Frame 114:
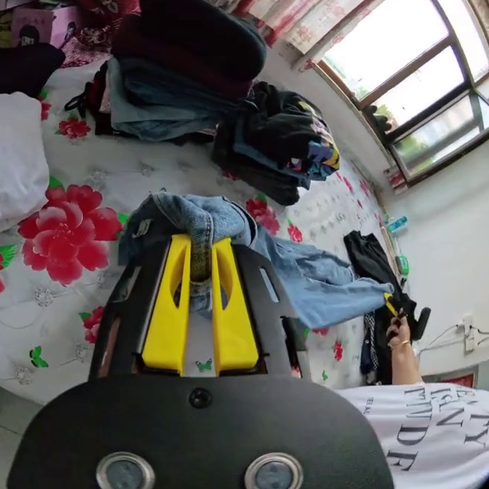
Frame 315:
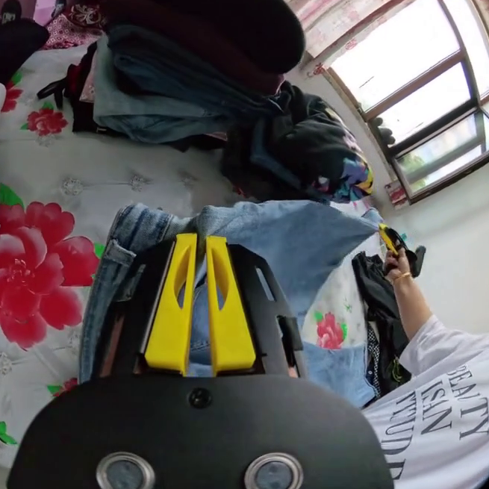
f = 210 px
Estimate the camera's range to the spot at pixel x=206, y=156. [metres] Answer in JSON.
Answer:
{"value_m": 0.531}
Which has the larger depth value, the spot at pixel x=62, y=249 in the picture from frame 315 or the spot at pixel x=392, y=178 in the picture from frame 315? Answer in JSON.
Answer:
{"value": "spot at pixel x=392, y=178 in the picture from frame 315"}
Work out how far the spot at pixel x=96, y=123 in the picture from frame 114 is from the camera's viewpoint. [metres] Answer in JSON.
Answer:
{"value_m": 0.401}
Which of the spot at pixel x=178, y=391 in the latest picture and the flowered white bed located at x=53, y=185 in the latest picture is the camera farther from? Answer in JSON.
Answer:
{"value": "flowered white bed located at x=53, y=185 in the latest picture"}
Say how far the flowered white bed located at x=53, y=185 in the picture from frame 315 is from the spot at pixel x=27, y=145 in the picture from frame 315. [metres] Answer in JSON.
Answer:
{"value_m": 0.107}
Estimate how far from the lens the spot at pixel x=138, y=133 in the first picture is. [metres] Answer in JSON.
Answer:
{"value_m": 0.457}
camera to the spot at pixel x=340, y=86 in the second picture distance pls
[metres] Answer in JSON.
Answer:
{"value_m": 1.523}
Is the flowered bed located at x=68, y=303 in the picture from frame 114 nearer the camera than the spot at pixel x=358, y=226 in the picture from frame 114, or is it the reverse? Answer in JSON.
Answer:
{"value": "flowered bed located at x=68, y=303 in the picture from frame 114"}
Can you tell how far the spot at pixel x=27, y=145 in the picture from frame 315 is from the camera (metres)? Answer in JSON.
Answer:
{"value_m": 0.208}
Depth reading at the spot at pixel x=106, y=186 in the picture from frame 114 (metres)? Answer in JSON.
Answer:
{"value_m": 0.397}
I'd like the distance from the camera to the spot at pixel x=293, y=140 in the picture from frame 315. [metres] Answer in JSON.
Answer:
{"value_m": 0.402}
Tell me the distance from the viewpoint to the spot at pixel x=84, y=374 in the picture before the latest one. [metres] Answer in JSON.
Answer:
{"value_m": 0.255}
